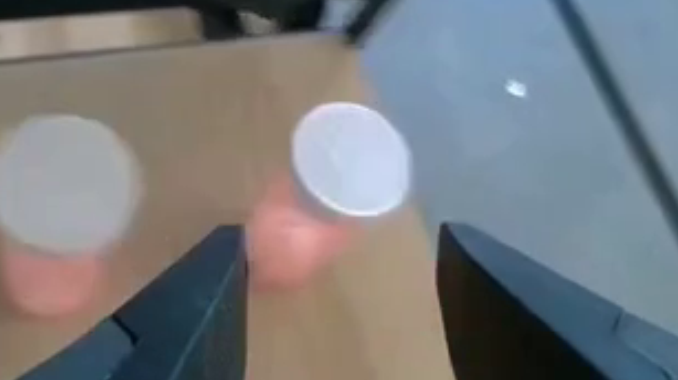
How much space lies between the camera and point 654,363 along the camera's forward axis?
6.8cm

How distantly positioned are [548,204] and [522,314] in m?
1.551

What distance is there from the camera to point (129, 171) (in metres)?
0.131

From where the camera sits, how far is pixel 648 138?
1772 mm

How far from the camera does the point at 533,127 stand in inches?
64.76

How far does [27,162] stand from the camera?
12.3 centimetres

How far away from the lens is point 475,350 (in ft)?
0.309

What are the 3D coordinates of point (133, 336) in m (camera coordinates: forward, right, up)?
(0.069, -0.020, -0.014)

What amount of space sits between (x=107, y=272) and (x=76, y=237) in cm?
5.6

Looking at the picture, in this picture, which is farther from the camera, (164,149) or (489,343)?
(164,149)

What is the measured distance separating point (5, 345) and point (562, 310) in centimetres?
13.1

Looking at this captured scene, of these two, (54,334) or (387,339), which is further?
(387,339)

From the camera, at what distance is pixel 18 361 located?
6.36 inches

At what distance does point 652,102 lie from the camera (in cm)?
182.9

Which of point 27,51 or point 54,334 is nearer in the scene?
point 54,334

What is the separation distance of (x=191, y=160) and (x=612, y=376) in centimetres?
14.8

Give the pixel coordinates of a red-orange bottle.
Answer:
(325, 191)

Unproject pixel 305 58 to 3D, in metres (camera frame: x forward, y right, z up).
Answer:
(0.229, -0.011, 0.043)
